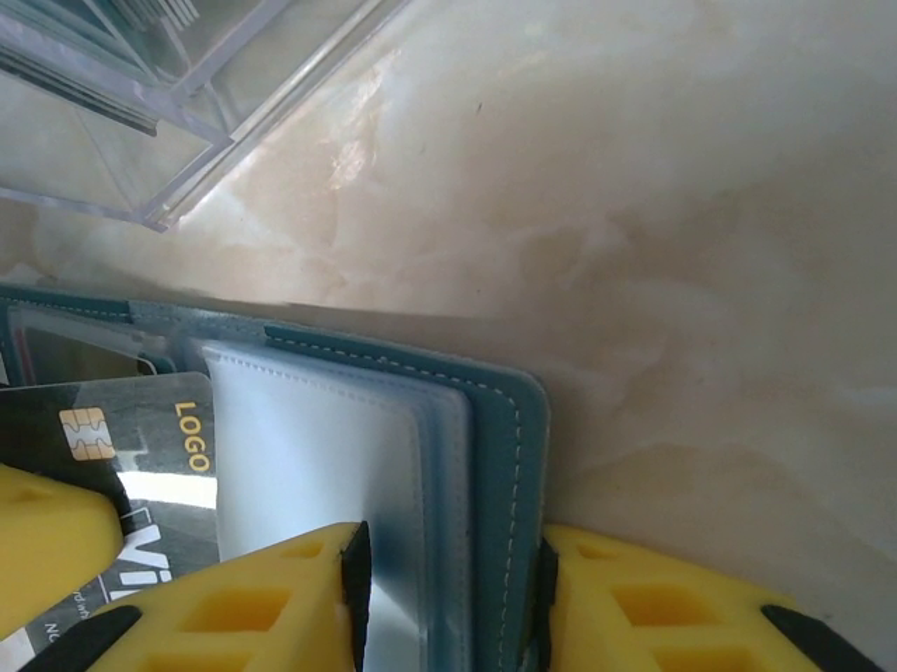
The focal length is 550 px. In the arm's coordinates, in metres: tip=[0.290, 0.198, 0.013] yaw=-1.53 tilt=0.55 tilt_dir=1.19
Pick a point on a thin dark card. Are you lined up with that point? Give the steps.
Thin dark card: pixel (126, 451)
Going straight down, the gripper lands at: (452, 550)
Offset right in the picture ≈ -0.071 m
Offset up in the picture ≈ 0.008 m
Picture right, in the arm's axes = (cos(yaw), sin(yaw)) = (cos(-1.53), sin(-1.53)) = (0.041, -0.999)
Picture up, in the arm's axes = (-sin(yaw), cos(yaw)) = (0.999, 0.041)
Move = offset right × picture right + offset up × picture up = -0.071 × (0.041, -0.999) + 0.008 × (0.999, 0.041) = (0.005, 0.071) m
Target = tip + move = (0.290, 0.198) + (0.005, 0.071) = (0.295, 0.269) m
Length of the move = √(0.005² + 0.071²) = 0.071 m
Lined up (within 0.02 m)? 0.071 ≥ 0.02, so no
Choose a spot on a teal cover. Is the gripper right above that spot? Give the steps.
Teal cover: pixel (502, 420)
Going straight down, the gripper lands at: (452, 550)
Offset right in the picture ≈ 0.009 m
Offset up in the picture ≈ 0.026 m
Picture right, in the arm's axes = (cos(yaw), sin(yaw)) = (cos(-1.53), sin(-1.53)) = (0.041, -0.999)
Picture up, in the arm's axes = (-sin(yaw), cos(yaw)) = (0.999, 0.041)
Move = offset right × picture right + offset up × picture up = 0.009 × (0.041, -0.999) + 0.026 × (0.999, 0.041) = (0.026, -0.008) m
Target = tip + move = (0.290, 0.198) + (0.026, -0.008) = (0.316, 0.190) m
Length of the move = √(0.026² + (-0.008)²) = 0.027 m
Lined up (within 0.02 m)? 0.027 ≥ 0.02, so no
